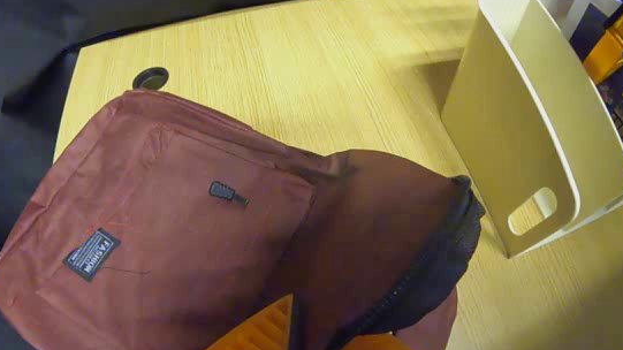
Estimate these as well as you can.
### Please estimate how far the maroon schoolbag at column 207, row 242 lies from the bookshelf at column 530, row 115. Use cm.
31.2 centimeters

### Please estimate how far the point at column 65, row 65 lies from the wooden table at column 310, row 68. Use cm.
43.1 centimeters

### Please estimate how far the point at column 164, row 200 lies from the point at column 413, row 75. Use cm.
38.6 centimeters

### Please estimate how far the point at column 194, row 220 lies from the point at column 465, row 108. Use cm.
32.5 centimeters

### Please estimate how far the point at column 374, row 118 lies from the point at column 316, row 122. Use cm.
7.6 centimeters

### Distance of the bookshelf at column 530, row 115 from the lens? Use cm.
28.2 centimeters

